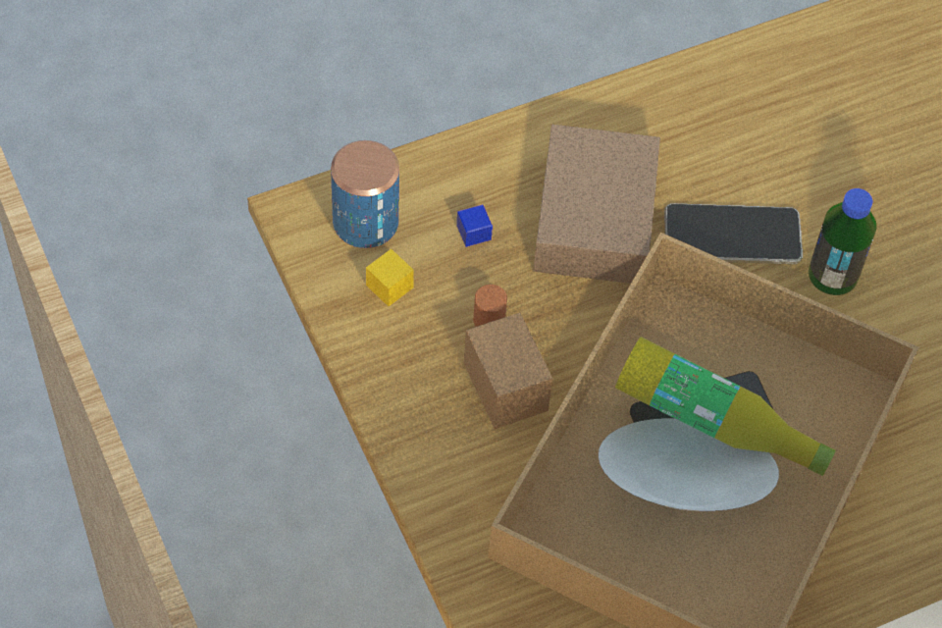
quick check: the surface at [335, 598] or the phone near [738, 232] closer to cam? The nearer one is the phone near [738, 232].
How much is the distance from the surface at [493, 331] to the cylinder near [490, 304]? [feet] 0.2 feet
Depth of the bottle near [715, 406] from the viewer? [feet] Its depth is about 7.0 feet.
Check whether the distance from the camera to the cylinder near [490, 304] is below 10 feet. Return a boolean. True
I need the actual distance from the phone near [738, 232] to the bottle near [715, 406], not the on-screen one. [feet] roughly 0.9 feet
